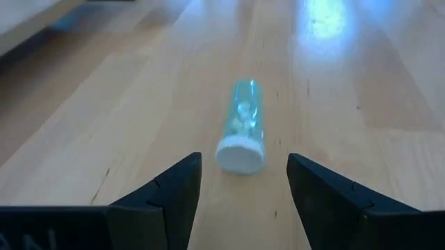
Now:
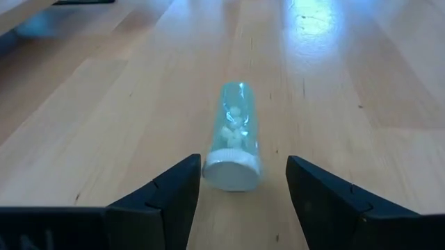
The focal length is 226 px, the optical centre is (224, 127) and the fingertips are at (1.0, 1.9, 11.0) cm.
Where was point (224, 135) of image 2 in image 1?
[234, 126]
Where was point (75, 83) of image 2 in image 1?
[100, 76]
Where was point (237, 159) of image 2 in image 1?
[245, 144]
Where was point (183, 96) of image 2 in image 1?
[198, 92]
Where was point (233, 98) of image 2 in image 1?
[244, 94]
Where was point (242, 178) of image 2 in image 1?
[248, 161]
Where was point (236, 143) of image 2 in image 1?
[245, 132]
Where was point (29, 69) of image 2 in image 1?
[59, 61]
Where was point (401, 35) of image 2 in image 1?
[406, 44]
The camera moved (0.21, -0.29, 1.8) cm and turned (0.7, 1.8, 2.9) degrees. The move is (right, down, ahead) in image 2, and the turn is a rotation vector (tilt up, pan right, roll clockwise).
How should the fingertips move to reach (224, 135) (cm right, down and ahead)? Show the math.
Match in image 1: (234, 126)
Lens distortion: small
Without the rotation = (234, 126) rotated by (-0.7, -1.8, -2.9) degrees = (227, 128)
Parallax in y = 128 - 135 = -7 px, too small to triangulate
Depth ≈ 11.3 cm
Right of the camera = (x - centre x) · depth / focal length = (224 - 224) · 11.3 / 226 = 0.0 cm
Down from the camera = (y - centre y) · depth / focal length = (135 - 127) · 11.3 / 226 = 0.4 cm
From the fingertips = (right, down, depth) - fingertips = (0.0, 0.4, 11.3) - (1.0, 1.9, 11.0) = (-1.0, -1.5, 0.3) cm
Between the fingers? maybe
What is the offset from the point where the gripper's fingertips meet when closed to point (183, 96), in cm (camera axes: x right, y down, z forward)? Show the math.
Match in image 1: (198, 92)
Lens distortion: small
Without the rotation = (198, 92) rotated by (-0.7, -1.8, -2.9) degrees = (189, 96)
Parallax in x = 189 - 183 = 6 px, too small to triangulate
Depth ≈ 16.8 cm
Right of the camera = (x - centre x) · depth / focal length = (183 - 224) · 16.8 / 226 = -3.0 cm
Down from the camera = (y - centre y) · depth / focal length = (96 - 127) · 16.8 / 226 = -2.3 cm
From the fingertips = (right, down, depth) - fingertips = (-3.0, -2.3, 16.8) - (1.0, 1.9, 11.0) = (-4.0, -4.2, 5.8) cm
Between the fingers? no
